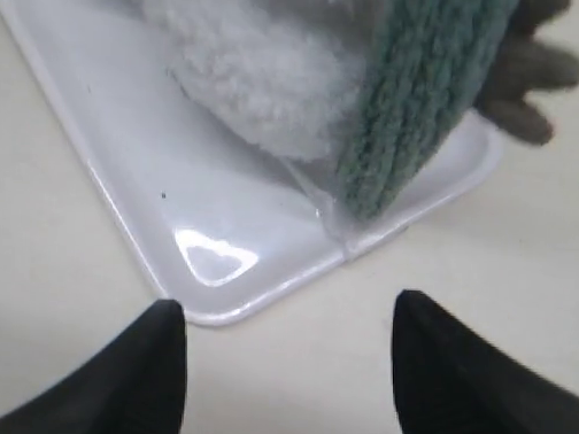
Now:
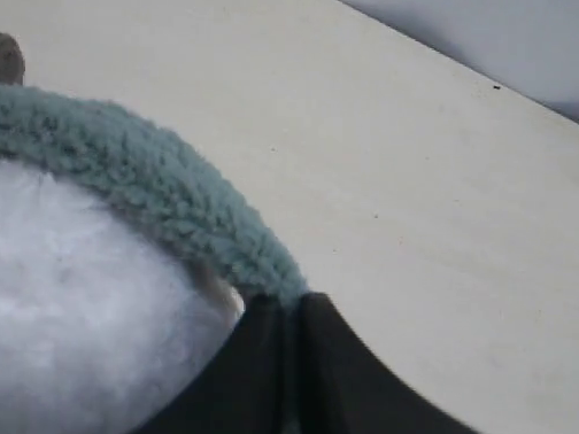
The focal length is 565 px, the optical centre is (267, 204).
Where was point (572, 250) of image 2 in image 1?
out of view
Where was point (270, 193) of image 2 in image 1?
out of view
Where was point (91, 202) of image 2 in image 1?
out of view
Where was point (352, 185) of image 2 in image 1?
out of view
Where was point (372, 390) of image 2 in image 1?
on the gripper
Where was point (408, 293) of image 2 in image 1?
out of view
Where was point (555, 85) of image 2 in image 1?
out of view
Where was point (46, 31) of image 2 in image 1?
out of view
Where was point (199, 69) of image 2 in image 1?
out of view
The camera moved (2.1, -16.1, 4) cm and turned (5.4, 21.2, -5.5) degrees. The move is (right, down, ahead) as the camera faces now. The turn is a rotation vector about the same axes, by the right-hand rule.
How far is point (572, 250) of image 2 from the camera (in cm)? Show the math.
In image 1: out of view, so can't triangulate
Depth ≈ 46.3 cm
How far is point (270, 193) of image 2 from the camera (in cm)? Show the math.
In image 1: out of view, so can't triangulate
Depth ≈ 36.6 cm
